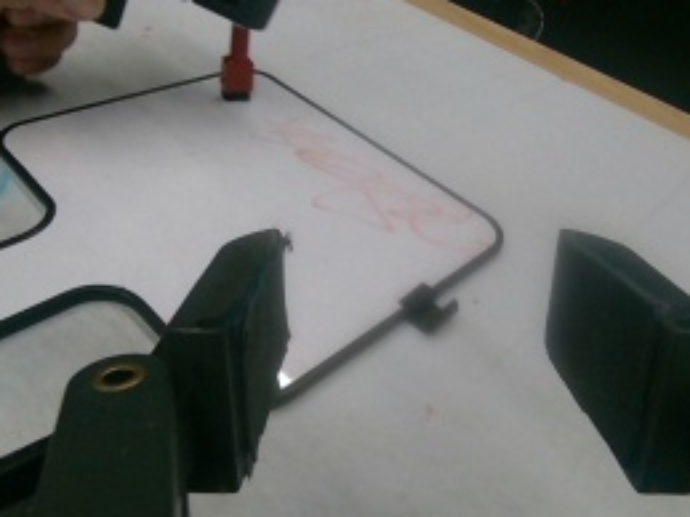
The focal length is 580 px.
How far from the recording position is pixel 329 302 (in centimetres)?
23.0

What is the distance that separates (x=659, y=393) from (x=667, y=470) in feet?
0.040

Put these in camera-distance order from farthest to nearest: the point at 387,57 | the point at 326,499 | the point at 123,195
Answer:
1. the point at 387,57
2. the point at 123,195
3. the point at 326,499

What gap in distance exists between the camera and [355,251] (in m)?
0.254

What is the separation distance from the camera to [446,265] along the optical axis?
0.254 meters

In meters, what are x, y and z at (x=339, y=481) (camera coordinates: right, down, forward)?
(-0.001, 0.068, 0.178)

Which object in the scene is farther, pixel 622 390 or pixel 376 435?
pixel 376 435

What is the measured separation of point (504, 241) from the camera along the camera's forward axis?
0.279 m

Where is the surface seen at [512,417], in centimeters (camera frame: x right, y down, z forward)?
(6.0, 5.7, 20.4)

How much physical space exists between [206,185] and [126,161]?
4.1cm

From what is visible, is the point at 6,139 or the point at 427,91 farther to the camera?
the point at 427,91

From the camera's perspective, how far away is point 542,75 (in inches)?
17.22

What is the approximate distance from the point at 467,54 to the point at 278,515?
1.248ft

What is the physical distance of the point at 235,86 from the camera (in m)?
0.326

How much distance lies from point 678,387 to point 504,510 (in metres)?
0.123

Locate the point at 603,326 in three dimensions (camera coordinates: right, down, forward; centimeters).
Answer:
(4.0, 1.0, 8.6)

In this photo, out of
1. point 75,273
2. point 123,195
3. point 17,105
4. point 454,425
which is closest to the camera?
point 454,425

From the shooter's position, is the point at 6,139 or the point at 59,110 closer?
the point at 6,139

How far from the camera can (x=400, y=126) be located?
34.7 centimetres

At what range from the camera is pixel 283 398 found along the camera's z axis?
196 mm

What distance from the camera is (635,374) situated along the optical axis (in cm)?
7.8

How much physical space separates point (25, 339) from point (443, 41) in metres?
0.378

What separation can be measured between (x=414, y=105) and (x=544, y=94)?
0.358 feet
